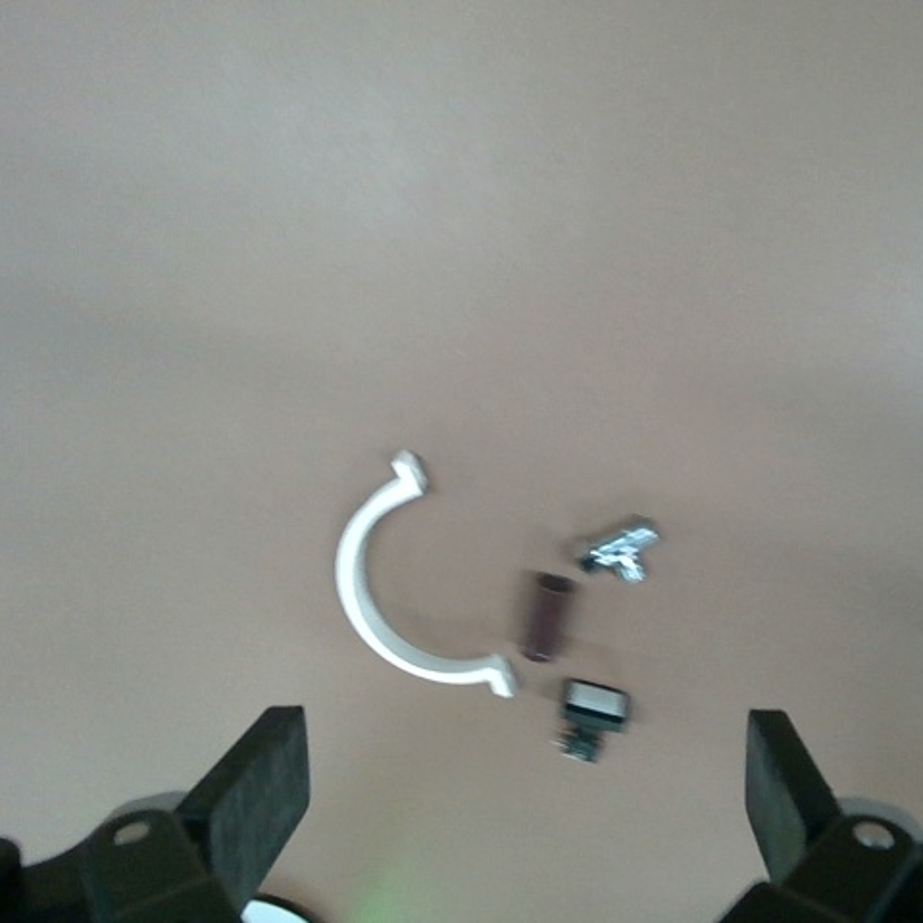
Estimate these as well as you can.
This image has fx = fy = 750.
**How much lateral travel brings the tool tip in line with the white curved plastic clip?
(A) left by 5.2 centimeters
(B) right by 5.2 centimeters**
(A) left by 5.2 centimeters

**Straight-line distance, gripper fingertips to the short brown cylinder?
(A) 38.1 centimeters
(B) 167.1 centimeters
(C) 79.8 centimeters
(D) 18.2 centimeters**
(A) 38.1 centimeters

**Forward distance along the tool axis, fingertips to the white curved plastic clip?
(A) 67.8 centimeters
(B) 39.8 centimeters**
(B) 39.8 centimeters

